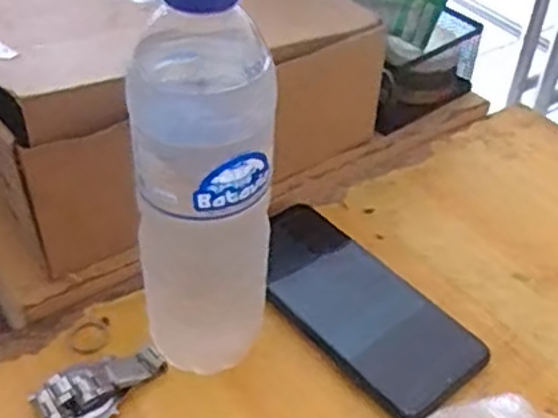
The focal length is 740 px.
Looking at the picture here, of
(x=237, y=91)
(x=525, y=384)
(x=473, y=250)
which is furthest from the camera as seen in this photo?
(x=473, y=250)

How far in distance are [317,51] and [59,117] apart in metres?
0.166

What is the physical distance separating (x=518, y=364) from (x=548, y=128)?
249 millimetres

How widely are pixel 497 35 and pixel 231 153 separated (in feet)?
6.406

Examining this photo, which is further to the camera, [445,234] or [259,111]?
[445,234]

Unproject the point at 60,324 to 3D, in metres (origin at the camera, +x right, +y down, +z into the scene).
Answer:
(-0.126, 0.066, 0.434)

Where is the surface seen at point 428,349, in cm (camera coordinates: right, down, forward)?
(8.5, 8.0, 42.7)

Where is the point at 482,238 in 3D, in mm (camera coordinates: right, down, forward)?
(138, 20, 502)

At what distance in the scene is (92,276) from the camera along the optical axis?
45.2 centimetres

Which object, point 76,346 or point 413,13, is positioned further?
point 413,13

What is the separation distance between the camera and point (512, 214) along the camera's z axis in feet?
1.709

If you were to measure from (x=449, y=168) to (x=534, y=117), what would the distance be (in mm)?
106

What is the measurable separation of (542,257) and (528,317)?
0.054m

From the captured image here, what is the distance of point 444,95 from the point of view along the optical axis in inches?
23.42

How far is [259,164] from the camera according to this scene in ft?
1.070

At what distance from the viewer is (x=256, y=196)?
33.6cm

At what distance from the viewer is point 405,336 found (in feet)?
1.422

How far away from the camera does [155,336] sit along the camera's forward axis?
1.346 ft

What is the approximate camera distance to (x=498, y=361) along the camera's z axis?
0.425 metres

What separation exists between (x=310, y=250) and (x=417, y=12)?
206 mm

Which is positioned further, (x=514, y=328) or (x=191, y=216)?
(x=514, y=328)

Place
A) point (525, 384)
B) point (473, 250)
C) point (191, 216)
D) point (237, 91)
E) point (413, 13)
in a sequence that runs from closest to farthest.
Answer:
point (237, 91) < point (191, 216) < point (525, 384) < point (473, 250) < point (413, 13)

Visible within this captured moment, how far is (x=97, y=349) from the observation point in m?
0.428
